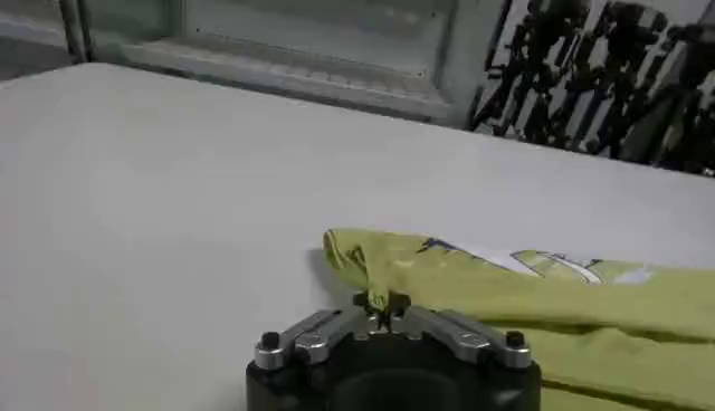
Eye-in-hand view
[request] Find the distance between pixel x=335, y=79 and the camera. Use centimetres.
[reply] Around 108 cm
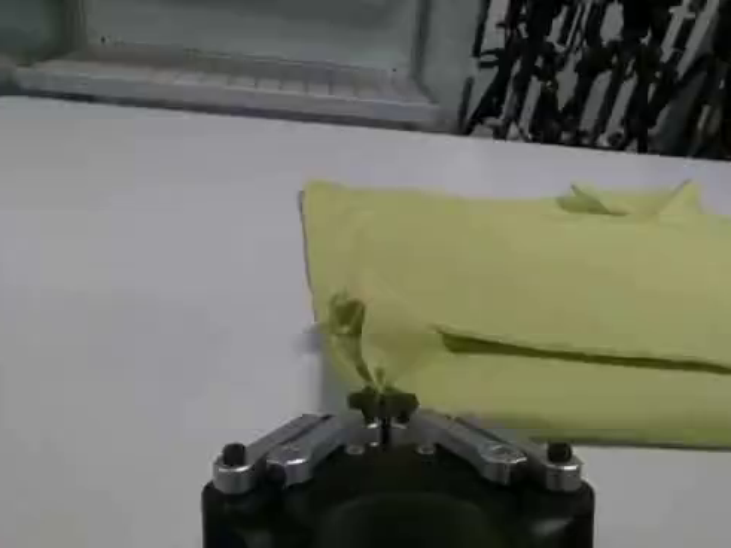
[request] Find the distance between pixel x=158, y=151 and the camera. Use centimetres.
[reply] Around 51 cm
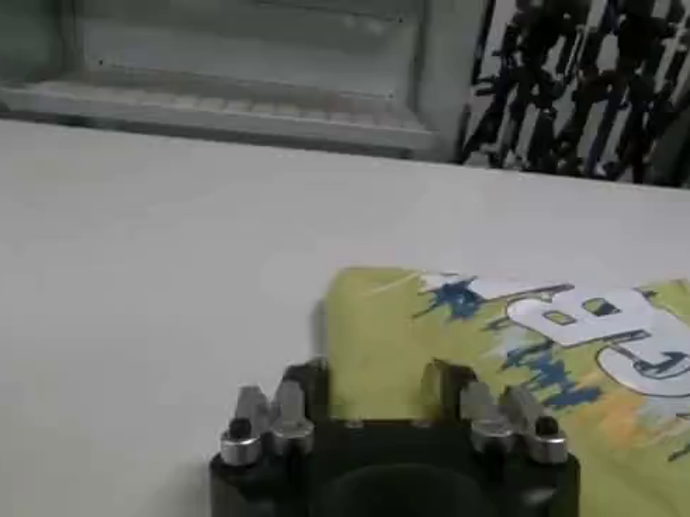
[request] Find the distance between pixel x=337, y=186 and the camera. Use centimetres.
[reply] Around 49 cm
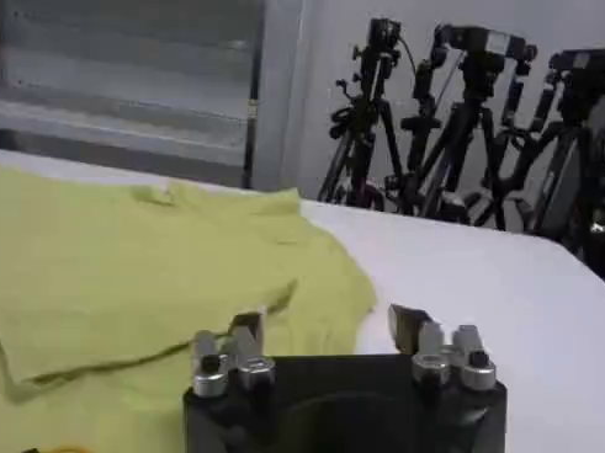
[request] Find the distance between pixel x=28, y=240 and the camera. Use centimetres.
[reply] Around 34 cm
